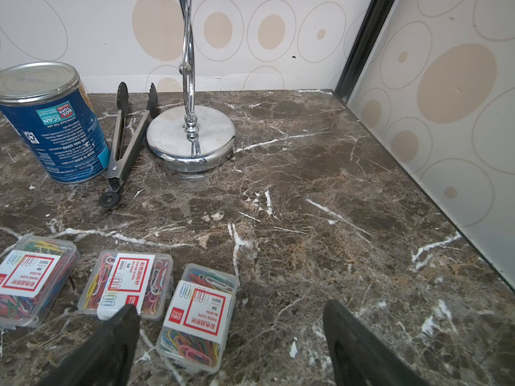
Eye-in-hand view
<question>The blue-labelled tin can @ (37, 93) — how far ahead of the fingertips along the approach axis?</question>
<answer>Around 17.0 centimetres.</answer>
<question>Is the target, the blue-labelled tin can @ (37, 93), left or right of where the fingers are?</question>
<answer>Left.</answer>
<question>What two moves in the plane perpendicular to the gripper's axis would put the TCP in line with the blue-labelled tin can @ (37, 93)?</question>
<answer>19.6 centimetres to the left, 7.4 centimetres up.</answer>
